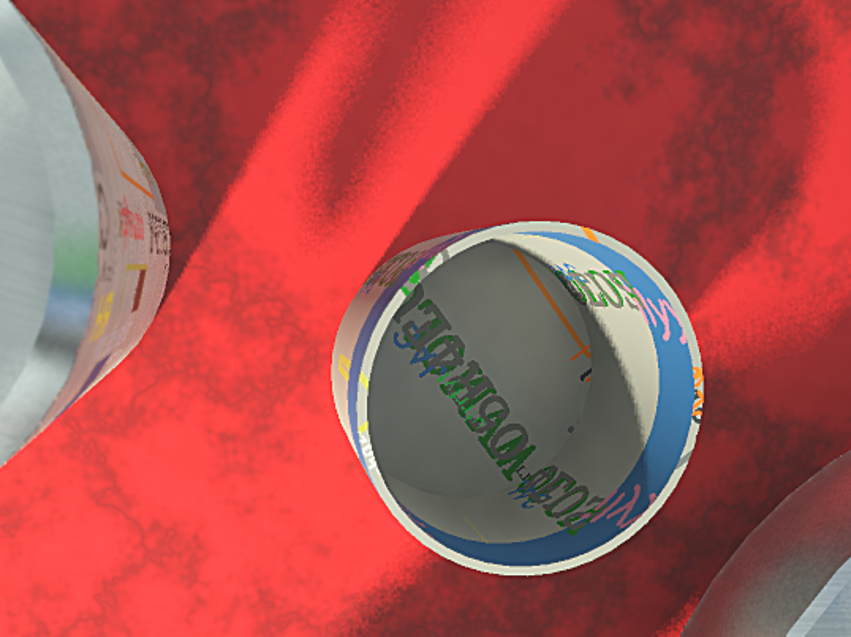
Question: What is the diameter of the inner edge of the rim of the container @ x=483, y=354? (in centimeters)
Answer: 7 cm

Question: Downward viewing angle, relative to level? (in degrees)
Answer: 76 deg

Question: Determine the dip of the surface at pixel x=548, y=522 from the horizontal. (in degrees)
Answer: 89 deg

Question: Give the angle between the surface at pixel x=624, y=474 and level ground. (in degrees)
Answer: 89 deg

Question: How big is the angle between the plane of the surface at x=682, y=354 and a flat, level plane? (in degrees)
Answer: 89 deg

